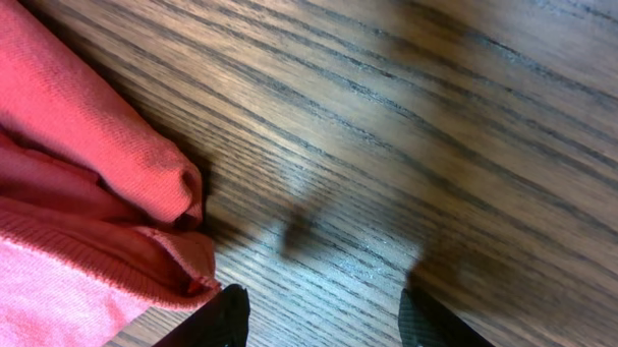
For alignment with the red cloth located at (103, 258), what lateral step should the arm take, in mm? left: 62 mm
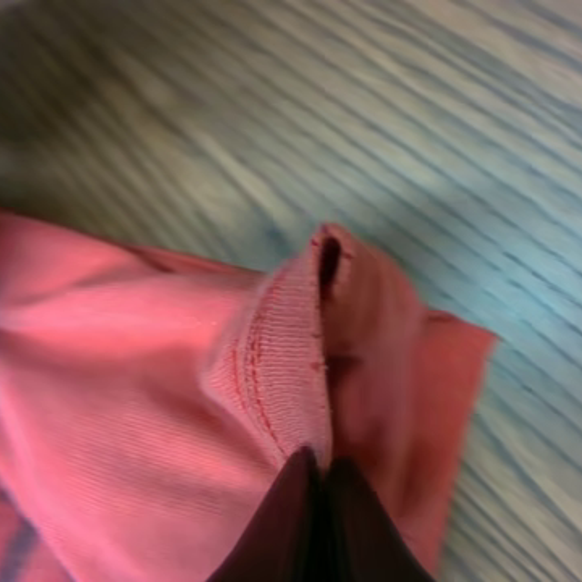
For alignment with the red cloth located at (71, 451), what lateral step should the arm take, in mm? left: 63 mm
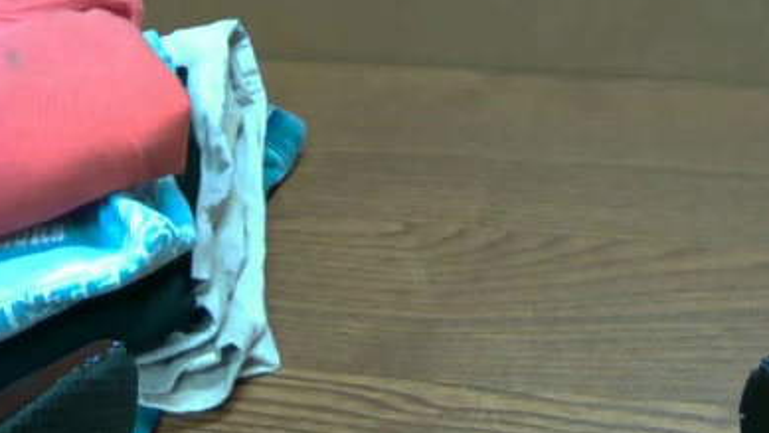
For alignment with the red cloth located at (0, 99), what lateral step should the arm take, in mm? left: 155 mm
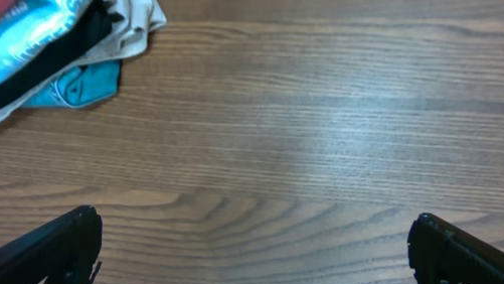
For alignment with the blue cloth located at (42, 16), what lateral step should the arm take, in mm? left: 146 mm
